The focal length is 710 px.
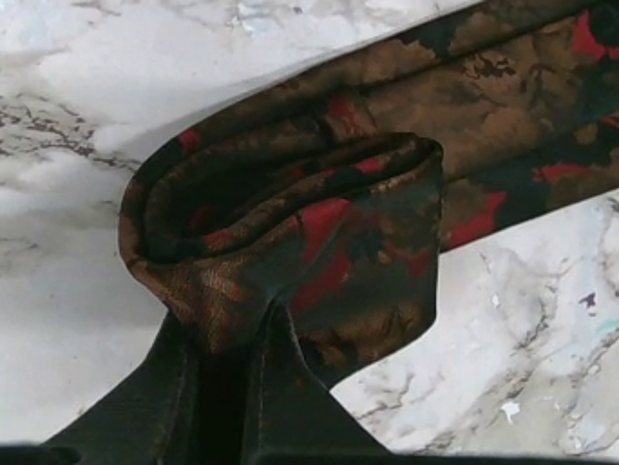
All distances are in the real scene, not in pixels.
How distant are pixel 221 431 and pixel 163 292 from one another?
25 millimetres

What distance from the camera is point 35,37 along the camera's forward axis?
0.169m

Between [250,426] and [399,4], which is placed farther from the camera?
[399,4]

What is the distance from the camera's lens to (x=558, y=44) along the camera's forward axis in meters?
0.209

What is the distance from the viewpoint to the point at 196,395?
9.6 centimetres

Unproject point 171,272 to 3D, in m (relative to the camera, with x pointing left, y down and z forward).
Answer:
(0.023, 0.007, 0.117)

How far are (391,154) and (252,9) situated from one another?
0.181 feet

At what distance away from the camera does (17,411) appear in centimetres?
19.2

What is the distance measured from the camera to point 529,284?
24.1 centimetres

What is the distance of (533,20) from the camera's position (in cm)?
20.9

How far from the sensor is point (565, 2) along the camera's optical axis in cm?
21.1

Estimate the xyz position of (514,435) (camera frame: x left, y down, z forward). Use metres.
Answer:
(-0.073, 0.073, 0.258)

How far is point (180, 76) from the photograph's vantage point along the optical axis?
0.601ft

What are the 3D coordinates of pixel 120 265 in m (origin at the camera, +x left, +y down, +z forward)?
(0.052, 0.009, 0.192)

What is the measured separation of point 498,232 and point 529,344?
45mm

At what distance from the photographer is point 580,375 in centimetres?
26.0

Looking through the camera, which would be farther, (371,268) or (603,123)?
(603,123)

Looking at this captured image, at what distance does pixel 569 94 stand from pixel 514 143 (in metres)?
0.022

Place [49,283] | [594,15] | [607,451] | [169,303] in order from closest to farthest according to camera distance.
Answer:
[169,303] → [49,283] → [594,15] → [607,451]

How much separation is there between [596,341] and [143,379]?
0.662ft

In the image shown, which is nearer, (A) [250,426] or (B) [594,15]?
(A) [250,426]

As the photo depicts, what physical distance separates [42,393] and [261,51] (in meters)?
0.112

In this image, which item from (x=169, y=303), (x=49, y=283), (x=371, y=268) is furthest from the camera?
(x=49, y=283)
